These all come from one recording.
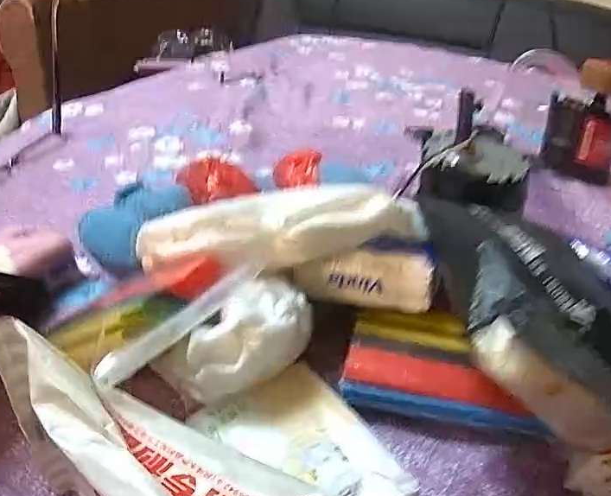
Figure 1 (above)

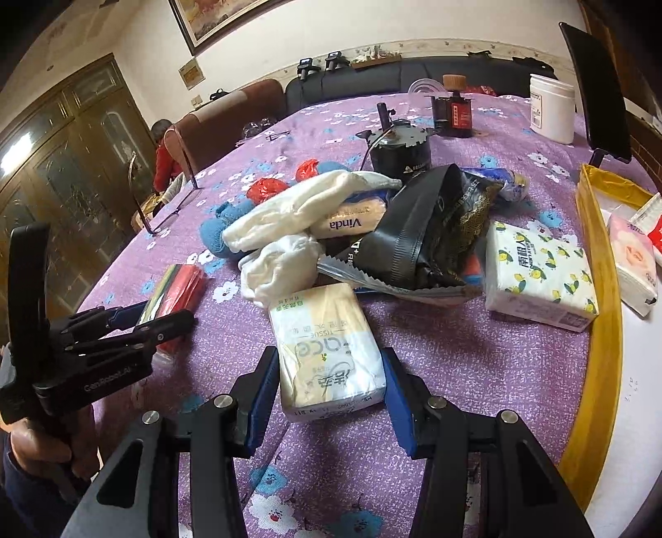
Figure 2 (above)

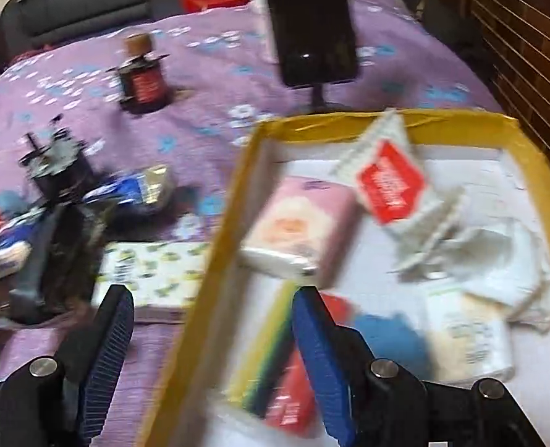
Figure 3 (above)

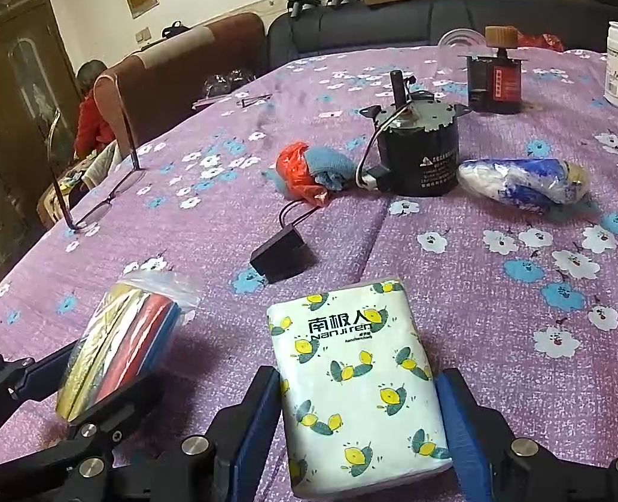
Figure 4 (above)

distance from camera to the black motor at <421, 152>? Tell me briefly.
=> Roughly 8.9 inches.
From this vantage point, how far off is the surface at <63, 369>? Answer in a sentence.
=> The camera is 6.1 inches from the surface at <63, 369>.
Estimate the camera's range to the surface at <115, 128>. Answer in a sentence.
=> It's about 53.2 inches away.
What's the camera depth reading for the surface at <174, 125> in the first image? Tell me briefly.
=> Maybe 18.0 inches.
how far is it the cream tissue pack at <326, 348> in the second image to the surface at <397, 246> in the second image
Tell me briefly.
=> roughly 2.2 inches
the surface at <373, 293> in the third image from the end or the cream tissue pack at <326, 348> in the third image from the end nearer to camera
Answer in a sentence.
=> The cream tissue pack at <326, 348> in the third image from the end sits closer.
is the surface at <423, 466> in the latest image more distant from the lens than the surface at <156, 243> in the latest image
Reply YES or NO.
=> NO
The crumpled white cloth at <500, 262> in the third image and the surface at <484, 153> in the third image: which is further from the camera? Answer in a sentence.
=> The surface at <484, 153> in the third image is farther.
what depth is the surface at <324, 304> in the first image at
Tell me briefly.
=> Roughly 8.6 inches from the viewpoint.
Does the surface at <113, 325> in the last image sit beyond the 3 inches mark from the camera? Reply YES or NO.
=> YES
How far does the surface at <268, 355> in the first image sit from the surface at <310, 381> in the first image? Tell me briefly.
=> Close to 0.8 inches.
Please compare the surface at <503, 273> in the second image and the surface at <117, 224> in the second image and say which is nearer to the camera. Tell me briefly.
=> Looks like the surface at <503, 273> in the second image.
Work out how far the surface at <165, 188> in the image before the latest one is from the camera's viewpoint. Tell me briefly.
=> Approximately 11.6 inches.
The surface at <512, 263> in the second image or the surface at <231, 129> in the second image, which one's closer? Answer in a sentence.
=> I'd say the surface at <512, 263> in the second image.
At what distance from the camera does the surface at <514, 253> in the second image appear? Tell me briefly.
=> About 4.3 inches.
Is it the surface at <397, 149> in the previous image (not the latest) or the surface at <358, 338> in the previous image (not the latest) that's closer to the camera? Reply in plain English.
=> Going with the surface at <358, 338> in the previous image (not the latest).
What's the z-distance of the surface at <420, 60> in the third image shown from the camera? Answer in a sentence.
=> Its depth is about 16.3 inches.
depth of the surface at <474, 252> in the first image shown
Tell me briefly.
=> Approximately 6.5 inches.
